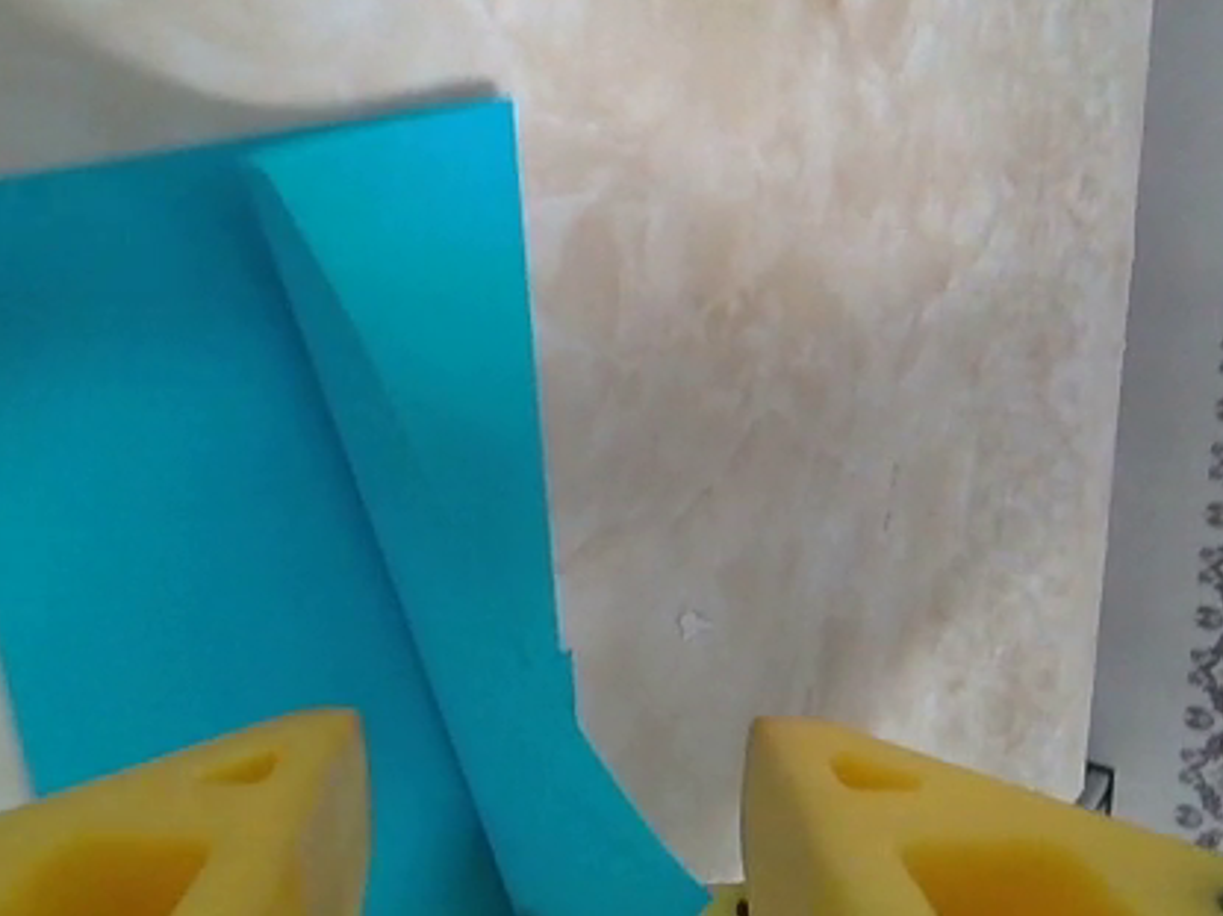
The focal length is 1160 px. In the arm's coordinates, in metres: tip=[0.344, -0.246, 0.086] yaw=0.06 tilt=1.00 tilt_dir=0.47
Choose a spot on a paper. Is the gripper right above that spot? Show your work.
Paper: pixel (234, 522)
Where the gripper would land: (62, 601)
Error right in the picture ~ 0.025 m
Error up in the picture ~ 0.004 m
Picture right, in the arm's axes = (cos(yaw), sin(yaw)) = (cos(0.06), sin(0.06)) = (0.998, 0.060)
Picture up, in the arm's axes = (-sin(yaw), cos(yaw)) = (-0.060, 0.998)
Move = error right * picture right + error up * picture up = 0.025 * (0.998, 0.060) + 0.004 * (-0.060, 0.998) = (0.025, 0.005) m
Goal = tip + move = (0.344, -0.246) + (0.025, 0.005) = (0.369, -0.241) m
Distance to move = sqrt(0.025**2 + 0.005**2) = 0.025 m
Lined up (within 0.02 m)? 0.025 >= 0.02, so no
